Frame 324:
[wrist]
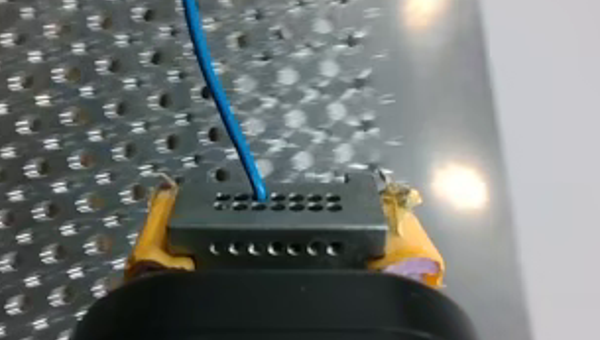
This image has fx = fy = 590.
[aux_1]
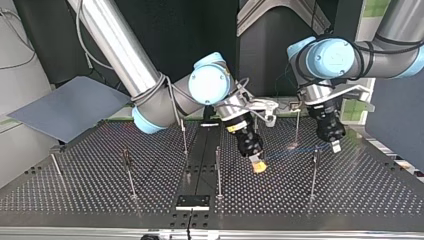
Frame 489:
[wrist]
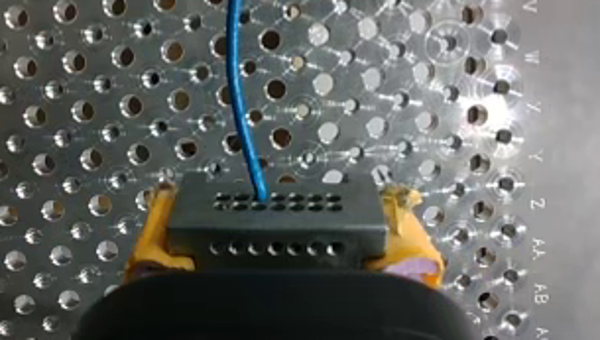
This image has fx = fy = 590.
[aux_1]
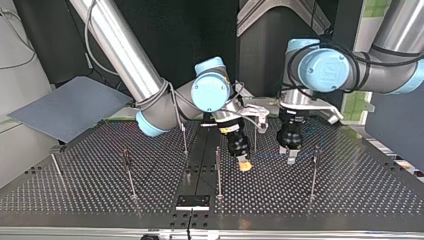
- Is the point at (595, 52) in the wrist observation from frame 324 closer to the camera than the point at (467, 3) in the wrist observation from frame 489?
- no
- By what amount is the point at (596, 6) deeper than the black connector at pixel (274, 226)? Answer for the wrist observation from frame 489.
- about 129 mm
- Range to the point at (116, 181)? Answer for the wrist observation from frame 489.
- about 247 mm
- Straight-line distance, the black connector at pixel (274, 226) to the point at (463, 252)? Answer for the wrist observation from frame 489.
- about 164 mm
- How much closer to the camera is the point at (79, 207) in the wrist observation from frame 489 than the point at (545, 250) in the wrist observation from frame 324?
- 43 mm
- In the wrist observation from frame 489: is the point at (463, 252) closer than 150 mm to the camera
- no
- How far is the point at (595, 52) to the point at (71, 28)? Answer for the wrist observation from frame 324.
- about 246 mm
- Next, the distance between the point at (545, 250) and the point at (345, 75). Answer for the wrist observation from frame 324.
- about 129 mm
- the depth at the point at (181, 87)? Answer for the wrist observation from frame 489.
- about 241 mm
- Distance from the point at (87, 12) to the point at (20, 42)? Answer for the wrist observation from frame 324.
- about 34 mm
